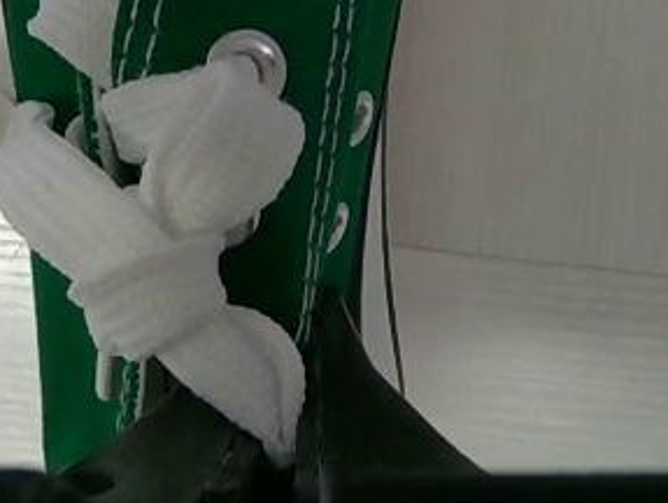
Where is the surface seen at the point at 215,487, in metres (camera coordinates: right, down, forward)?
(-0.009, 0.019, 0.074)

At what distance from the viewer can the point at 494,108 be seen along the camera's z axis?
0.200 metres

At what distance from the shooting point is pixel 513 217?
0.200m

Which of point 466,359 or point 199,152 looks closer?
point 199,152

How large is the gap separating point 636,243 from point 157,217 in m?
0.126

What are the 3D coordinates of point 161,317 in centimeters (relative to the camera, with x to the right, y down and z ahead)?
(-1.9, 0.7, 10.3)

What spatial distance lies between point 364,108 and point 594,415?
16.3 centimetres

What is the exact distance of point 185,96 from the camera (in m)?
0.108

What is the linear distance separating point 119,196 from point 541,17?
12.6cm

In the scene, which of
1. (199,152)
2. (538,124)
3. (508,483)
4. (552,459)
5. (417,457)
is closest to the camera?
(508,483)

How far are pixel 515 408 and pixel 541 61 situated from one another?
0.105 metres

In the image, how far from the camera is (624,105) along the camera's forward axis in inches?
7.82

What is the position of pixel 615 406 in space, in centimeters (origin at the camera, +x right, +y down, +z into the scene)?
(7.8, 4.3, 25.9)

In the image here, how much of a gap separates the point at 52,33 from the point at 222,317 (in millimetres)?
47

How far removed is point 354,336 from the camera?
0.121 meters

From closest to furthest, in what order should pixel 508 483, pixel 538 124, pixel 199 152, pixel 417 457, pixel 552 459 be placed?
pixel 508 483 → pixel 417 457 → pixel 199 152 → pixel 538 124 → pixel 552 459

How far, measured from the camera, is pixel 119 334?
0.338 feet

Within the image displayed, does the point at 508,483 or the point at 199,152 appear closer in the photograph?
the point at 508,483

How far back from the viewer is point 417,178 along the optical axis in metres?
0.201

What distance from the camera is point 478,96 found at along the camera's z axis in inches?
7.90

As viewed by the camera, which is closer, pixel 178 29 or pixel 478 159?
pixel 178 29

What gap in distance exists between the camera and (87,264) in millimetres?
104

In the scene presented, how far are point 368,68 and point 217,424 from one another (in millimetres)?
56
